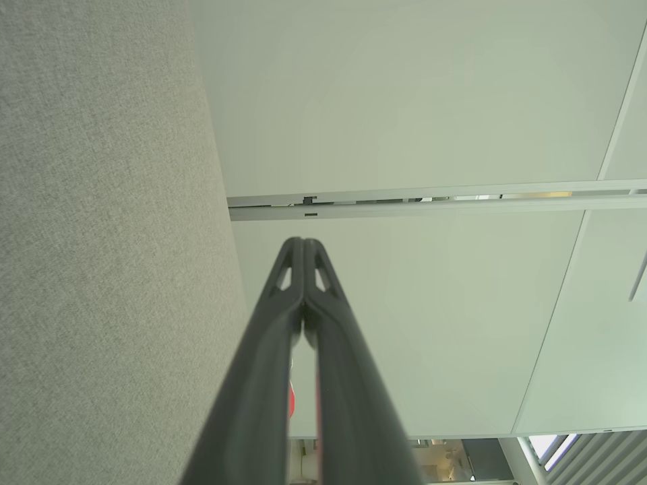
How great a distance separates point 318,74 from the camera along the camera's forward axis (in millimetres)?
736

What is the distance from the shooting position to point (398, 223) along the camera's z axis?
0.913 meters

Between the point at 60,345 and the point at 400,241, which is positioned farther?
the point at 400,241

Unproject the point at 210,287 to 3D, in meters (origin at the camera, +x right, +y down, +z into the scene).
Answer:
(-0.130, 0.052, 0.374)

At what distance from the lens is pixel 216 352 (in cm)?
37.9

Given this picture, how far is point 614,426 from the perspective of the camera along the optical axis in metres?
1.256

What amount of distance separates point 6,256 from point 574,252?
44.62 inches

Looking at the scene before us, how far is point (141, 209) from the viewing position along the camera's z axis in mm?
234

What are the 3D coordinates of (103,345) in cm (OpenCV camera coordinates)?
(-13.8, 6.6, 19.6)

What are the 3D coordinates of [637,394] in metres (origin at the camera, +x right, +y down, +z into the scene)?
(1.073, 0.521, 1.185)

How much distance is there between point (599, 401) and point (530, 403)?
23.7cm

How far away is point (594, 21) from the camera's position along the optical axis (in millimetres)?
675

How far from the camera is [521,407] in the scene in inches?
47.88

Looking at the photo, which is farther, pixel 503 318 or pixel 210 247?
pixel 503 318

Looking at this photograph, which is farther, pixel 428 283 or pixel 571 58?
pixel 428 283

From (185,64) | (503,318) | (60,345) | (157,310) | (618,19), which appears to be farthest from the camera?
(503,318)

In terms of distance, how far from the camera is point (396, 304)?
104.2cm

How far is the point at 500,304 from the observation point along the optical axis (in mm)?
1024

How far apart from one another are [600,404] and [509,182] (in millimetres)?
949

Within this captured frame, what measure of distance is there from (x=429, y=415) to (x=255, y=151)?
110.0cm

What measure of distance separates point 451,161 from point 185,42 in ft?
2.245

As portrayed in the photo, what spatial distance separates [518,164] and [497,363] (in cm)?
65.4

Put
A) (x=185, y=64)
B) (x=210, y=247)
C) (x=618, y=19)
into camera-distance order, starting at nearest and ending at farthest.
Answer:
(x=185, y=64) < (x=210, y=247) < (x=618, y=19)
